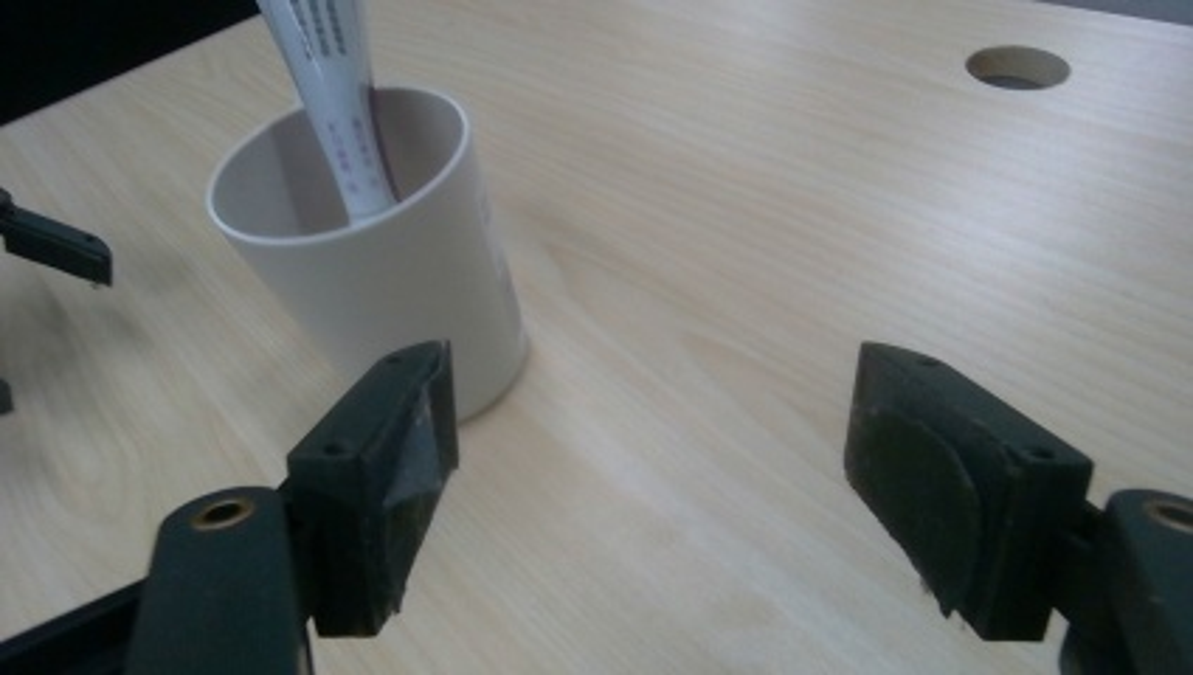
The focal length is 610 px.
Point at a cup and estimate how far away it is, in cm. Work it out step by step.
Position in the image: (392, 282)
Edge pixels: (275, 292), (495, 233)
Span in the image = √((495 − 275)² + (292 − 233)²) = 228 px
Actual span ≈ 6.5 cm
Depth = focal length × actual span ÷ span in the image = 610 × 6.5 ÷ 228 = 17.4 cm
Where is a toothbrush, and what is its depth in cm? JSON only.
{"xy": [333, 35], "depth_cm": 16.3}
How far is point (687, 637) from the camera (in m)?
0.17
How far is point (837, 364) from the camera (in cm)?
22.5
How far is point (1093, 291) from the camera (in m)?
0.23
